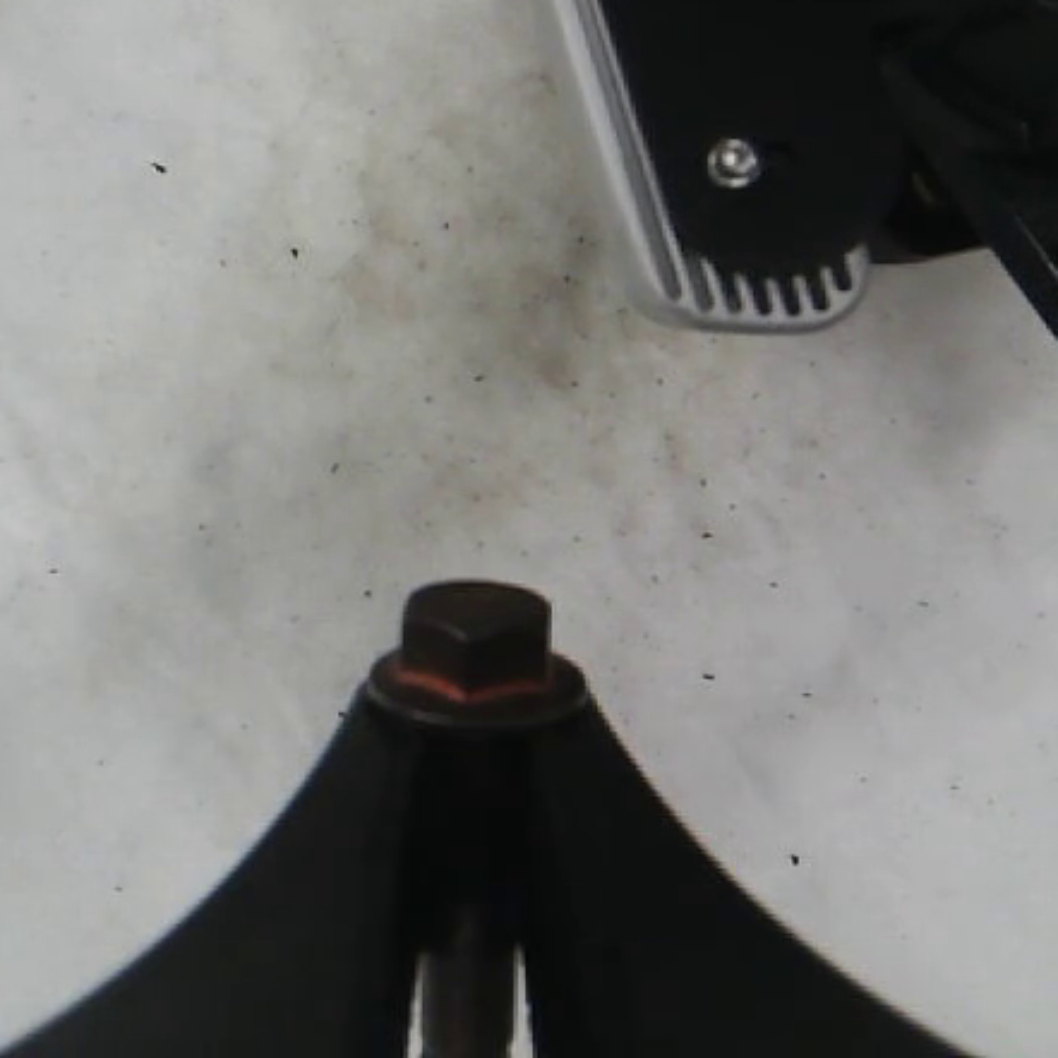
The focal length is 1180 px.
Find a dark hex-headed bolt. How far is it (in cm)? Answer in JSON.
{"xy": [473, 636], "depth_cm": 10.2}
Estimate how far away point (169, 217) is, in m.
0.251
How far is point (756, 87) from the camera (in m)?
0.121
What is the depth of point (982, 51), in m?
0.154
